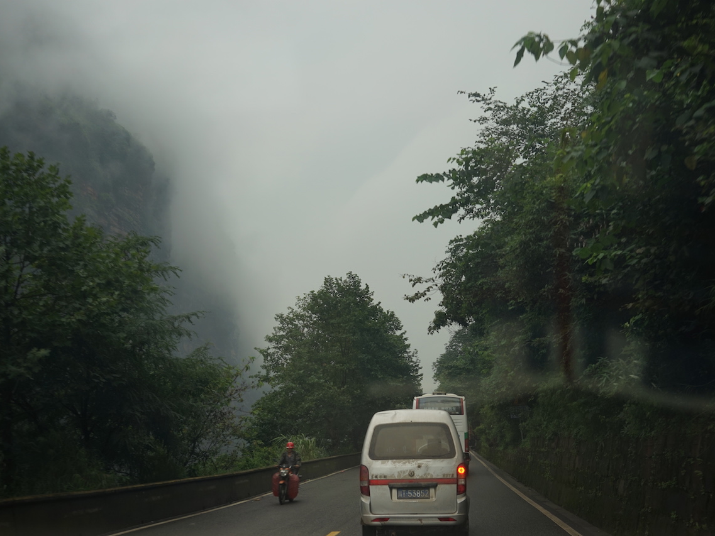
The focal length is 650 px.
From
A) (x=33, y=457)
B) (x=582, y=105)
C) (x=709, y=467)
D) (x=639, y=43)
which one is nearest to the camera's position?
(x=639, y=43)

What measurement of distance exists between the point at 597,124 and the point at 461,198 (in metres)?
16.0

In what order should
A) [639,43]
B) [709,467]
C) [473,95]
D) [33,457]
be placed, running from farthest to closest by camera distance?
[473,95] → [33,457] → [709,467] → [639,43]

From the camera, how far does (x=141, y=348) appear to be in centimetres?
1845

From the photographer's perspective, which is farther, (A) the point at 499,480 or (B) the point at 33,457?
(A) the point at 499,480

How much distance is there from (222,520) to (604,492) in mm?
7182

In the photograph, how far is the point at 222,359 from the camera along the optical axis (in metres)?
23.9

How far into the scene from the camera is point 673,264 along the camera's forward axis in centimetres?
792

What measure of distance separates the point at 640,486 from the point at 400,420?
3394mm

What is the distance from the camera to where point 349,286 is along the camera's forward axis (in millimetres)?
60517

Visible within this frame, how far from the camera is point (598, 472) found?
11.2 m

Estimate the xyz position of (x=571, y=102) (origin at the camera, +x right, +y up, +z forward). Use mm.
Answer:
(8619, 6688, 25958)

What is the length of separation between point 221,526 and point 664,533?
294 inches

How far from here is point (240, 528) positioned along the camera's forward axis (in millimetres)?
11358

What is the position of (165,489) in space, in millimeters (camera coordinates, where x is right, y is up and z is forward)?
(-4113, -4751, 13951)

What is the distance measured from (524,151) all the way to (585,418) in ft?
43.2

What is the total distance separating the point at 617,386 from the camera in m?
11.3

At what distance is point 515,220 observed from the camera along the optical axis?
1700 centimetres

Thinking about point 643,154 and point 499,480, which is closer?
point 643,154

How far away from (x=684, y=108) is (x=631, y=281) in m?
4.38

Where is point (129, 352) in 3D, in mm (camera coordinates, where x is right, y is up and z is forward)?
(-6421, -2372, 18312)

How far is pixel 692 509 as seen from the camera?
280 inches

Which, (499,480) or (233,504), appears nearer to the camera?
(233,504)
